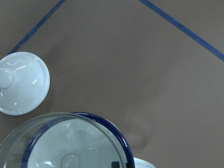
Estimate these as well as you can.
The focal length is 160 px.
What's the z-distance of point [185, 78] from the camera (mm)? Return JSON.
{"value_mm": 255}

Can you tell if point [133, 137] is more than 100mm away from the camera? Return JSON.
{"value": true}

Not the pixel distance, the real one: how far is point [173, 40] from point [185, 78] (mm)? Return JSON.
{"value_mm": 66}

Looking at this photo, what's the depth of point [209, 123] (mm)? Return JSON.
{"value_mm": 240}

